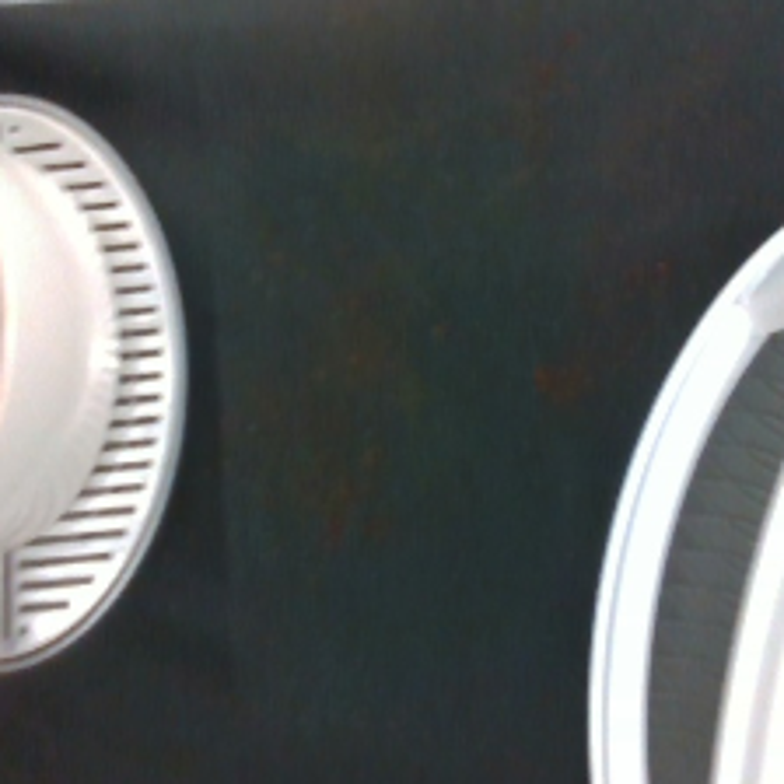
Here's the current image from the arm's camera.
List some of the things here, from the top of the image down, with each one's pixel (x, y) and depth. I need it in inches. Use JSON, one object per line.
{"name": "white round plastic object", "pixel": [747, 316], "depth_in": 13.1}
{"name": "white round plastic object", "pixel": [57, 334], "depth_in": 11.4}
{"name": "white slotted plastic disc", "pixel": [92, 337], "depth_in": 12.6}
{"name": "white slotted plastic disc", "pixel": [687, 649], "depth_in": 13.4}

